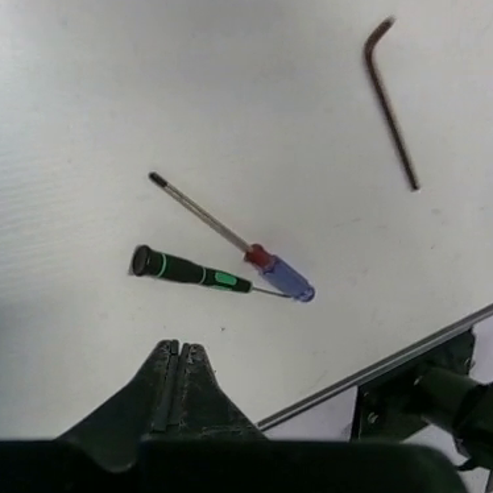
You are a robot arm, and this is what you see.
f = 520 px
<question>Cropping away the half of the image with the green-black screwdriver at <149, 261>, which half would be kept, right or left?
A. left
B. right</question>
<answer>B.</answer>
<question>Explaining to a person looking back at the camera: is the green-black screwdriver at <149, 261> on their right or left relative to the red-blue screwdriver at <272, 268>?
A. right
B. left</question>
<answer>A.</answer>
